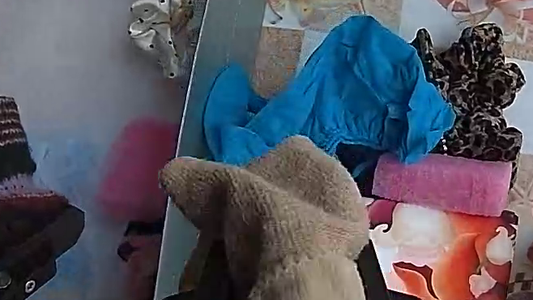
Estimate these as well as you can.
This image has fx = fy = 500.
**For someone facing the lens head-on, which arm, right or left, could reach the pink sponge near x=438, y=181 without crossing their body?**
left

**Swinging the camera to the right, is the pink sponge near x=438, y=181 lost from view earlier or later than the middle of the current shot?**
later

